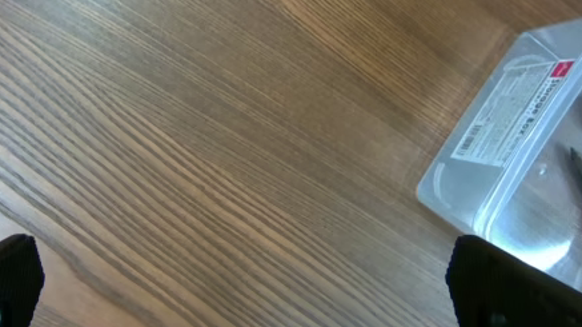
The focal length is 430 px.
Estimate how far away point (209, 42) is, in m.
0.313
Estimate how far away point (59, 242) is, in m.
0.307
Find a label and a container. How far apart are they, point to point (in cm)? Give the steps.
Label: pixel (530, 82), depth ≈ 27.8 cm
Container: pixel (501, 186), depth ≈ 22.9 cm
Offset across the image ≈ 7.5 cm
Depth offset = 27.8 − 22.9 = 4.9 cm
Straight-line distance = √(offset across the image² + depth offset²) = √(7.5² + 4.9²) = 9.0 cm
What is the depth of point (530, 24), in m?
0.341
